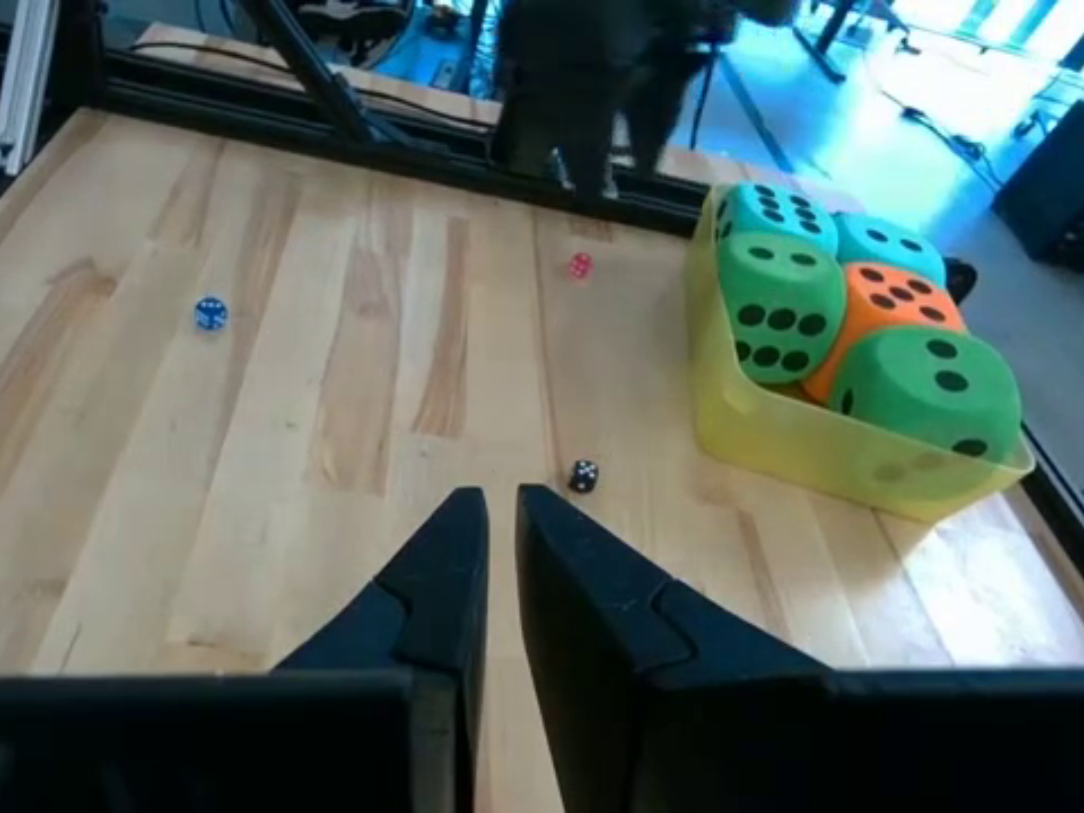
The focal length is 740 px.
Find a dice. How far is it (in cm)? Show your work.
Pixel: (872, 240)
Opposite edges: (839, 235), (942, 260)
Span in the image = sqrt((942 - 839)**2 + (260 - 235)**2) = 106 px
Physical span ~ 8.0 cm
Depth = focal length * physical span / span in the image = 740 * 8.0 / 106 = 55.8 cm
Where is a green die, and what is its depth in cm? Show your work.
Pixel: (782, 283)
Opposite edges: (728, 308), (843, 308)
Span in the image = 843 - 728 = 115 px
Physical span ~ 7.1 cm
Depth = focal length * physical span / span in the image = 740 * 7.1 / 115 = 45.7 cm
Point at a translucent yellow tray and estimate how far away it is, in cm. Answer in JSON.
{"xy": [762, 430], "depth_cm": 45.0}
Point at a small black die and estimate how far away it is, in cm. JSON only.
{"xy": [581, 473], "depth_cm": 41.7}
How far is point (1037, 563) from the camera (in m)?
0.46
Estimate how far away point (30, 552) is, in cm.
32.3
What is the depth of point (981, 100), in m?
3.98
